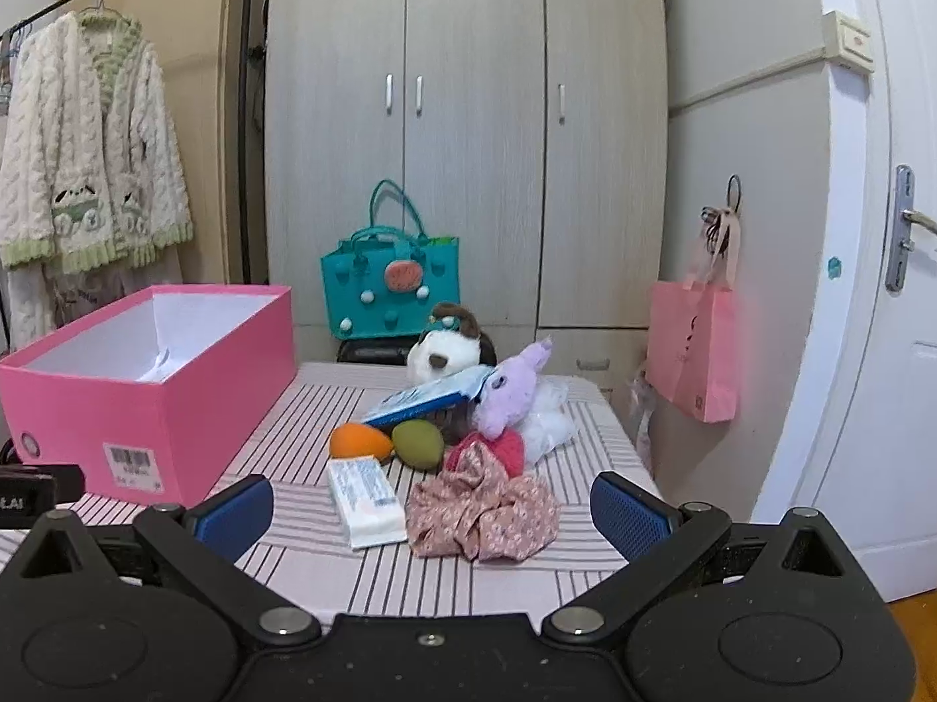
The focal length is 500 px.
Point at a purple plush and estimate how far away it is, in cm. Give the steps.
Location: (507, 395)
Edge pixels: (491, 375), (535, 397)
Size in pixels = sqrt((535 - 491)**2 + (397 - 375)**2) = 49 px
Physical size ~ 4.2 cm
Distance = focal length * physical size / size in pixels = 500 * 4.2 / 49 = 42.9 cm
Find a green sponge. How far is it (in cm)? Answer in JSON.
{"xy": [416, 444], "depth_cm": 40.7}
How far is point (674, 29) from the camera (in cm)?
101.8
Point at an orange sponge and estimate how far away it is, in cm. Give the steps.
Location: (360, 440)
Edge pixels: (329, 440), (392, 443)
Size in pixels = sqrt((392 - 329)**2 + (443 - 440)**2) = 63 px
Physical size ~ 5.2 cm
Distance = focal length * physical size / size in pixels = 500 * 5.2 / 63 = 41.3 cm
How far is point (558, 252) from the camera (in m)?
1.230
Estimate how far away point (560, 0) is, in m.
0.978
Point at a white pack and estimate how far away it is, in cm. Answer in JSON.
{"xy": [366, 501], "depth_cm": 33.5}
